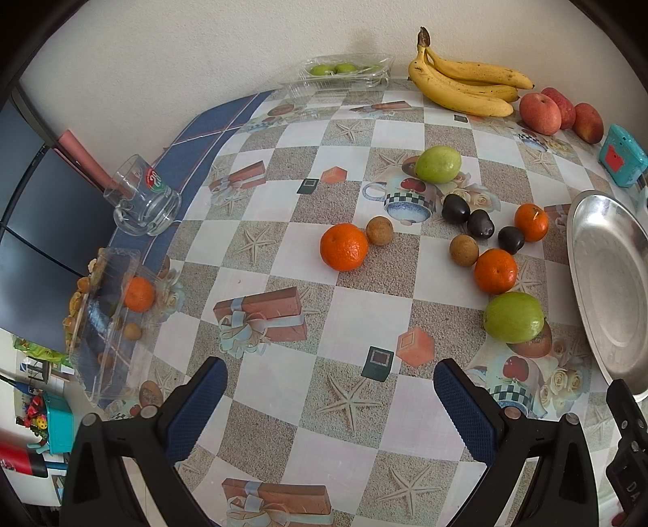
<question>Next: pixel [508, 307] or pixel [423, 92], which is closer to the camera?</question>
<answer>pixel [508, 307]</answer>
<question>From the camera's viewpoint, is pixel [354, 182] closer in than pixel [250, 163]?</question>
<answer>Yes.</answer>
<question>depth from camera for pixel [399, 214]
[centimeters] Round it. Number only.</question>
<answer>23</answer>
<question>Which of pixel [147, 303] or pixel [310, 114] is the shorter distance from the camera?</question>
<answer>pixel [147, 303]</answer>
